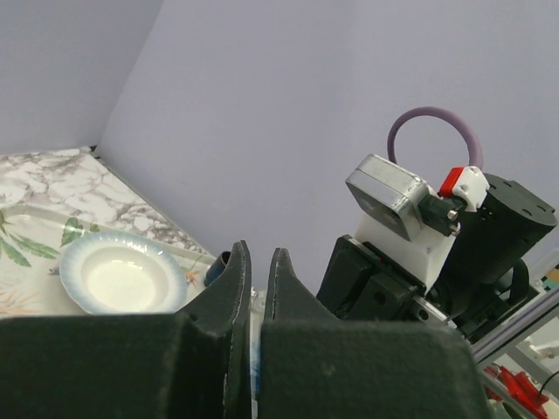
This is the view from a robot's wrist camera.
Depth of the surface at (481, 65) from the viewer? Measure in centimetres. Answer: It's 65cm away.
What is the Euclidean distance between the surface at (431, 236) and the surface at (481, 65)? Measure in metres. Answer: About 0.62m.
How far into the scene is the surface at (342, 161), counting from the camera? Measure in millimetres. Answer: 758mm, roughly.
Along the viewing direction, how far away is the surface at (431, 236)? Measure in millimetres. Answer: Approximately 192mm.
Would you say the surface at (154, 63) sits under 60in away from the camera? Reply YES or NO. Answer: YES
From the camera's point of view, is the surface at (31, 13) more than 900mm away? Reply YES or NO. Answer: NO
